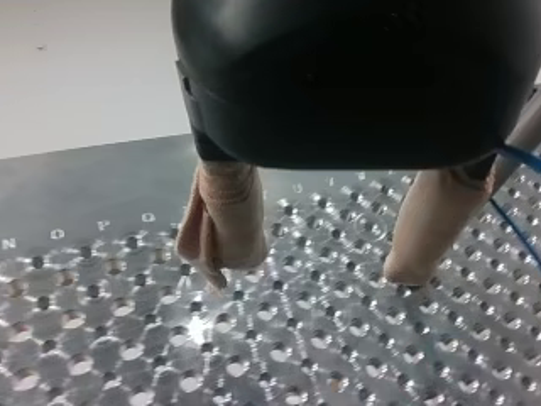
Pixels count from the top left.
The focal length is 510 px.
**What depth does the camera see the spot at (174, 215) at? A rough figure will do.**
The picture puts the spot at (174, 215) at a depth of 26 centimeters.

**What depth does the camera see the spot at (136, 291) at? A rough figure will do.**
The picture puts the spot at (136, 291) at a depth of 23 centimeters.

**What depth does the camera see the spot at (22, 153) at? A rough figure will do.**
The picture puts the spot at (22, 153) at a depth of 27 centimeters.

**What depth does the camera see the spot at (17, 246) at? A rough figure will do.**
The picture puts the spot at (17, 246) at a depth of 24 centimeters.

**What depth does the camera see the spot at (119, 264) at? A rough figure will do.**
The picture puts the spot at (119, 264) at a depth of 24 centimeters.

